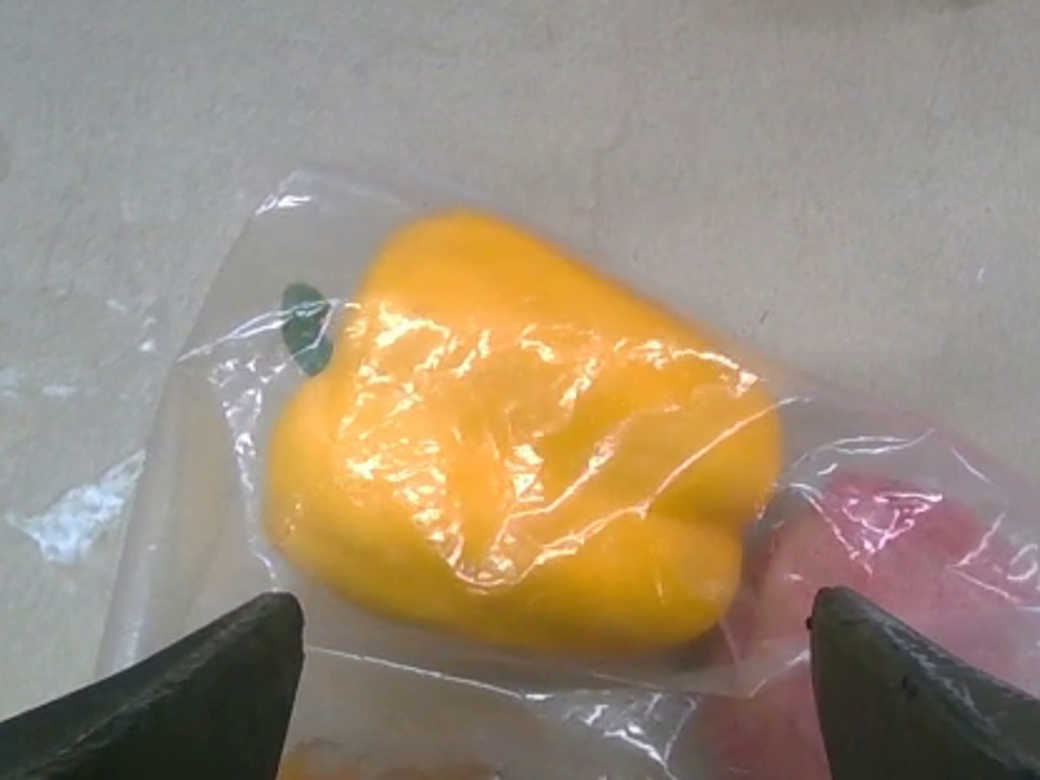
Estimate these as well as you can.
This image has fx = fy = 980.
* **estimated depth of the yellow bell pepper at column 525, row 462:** 0.16 m
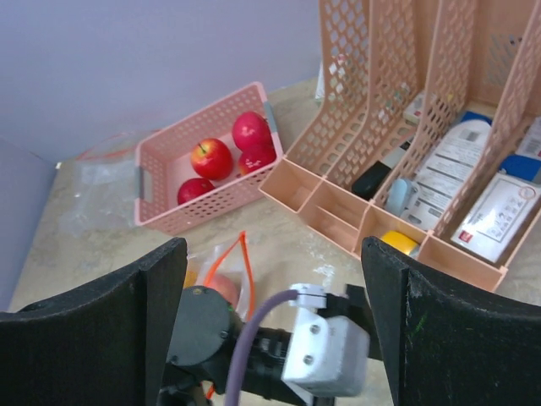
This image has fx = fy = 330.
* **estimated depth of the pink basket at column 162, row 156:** 0.73 m
